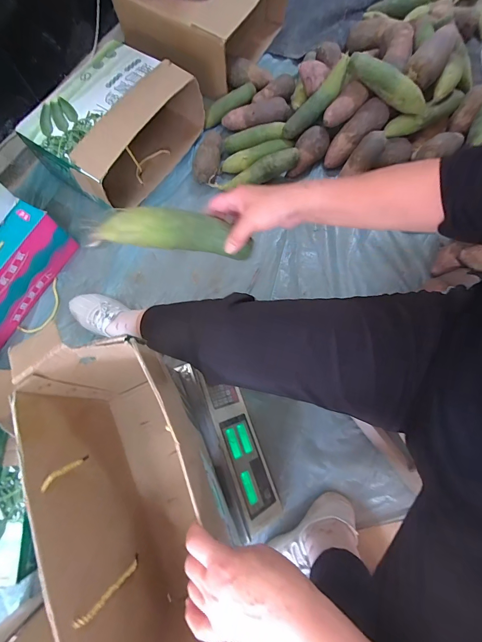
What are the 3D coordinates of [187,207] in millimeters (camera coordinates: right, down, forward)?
(-143, -305, 834)

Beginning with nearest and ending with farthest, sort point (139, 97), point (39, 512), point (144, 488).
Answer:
1. point (39, 512)
2. point (144, 488)
3. point (139, 97)

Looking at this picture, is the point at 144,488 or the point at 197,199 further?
the point at 197,199

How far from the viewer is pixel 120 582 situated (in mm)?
382

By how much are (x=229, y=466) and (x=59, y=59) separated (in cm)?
114.2

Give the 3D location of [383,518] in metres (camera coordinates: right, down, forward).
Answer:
(0.287, 0.399, 0.627)

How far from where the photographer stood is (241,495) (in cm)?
57.4

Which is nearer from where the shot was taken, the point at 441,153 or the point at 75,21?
the point at 441,153

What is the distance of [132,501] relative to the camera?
504 mm

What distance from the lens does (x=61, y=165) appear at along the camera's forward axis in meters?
0.739

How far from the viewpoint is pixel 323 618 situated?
24.5 centimetres

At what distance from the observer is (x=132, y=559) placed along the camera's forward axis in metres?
0.426

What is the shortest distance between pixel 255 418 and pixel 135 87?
0.817 metres

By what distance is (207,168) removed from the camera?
79.7cm

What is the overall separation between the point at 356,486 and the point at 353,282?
17.97 inches

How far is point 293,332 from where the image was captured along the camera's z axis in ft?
1.266

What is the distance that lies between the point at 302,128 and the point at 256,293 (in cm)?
45.0

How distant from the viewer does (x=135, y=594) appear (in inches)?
15.42

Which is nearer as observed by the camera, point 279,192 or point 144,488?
point 279,192

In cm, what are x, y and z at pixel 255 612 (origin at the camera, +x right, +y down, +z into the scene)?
(1.2, 23.8, 25.4)

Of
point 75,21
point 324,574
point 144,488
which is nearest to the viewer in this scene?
point 324,574

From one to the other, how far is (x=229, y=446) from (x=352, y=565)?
26.4 cm

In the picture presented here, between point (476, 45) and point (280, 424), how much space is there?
4.483 ft
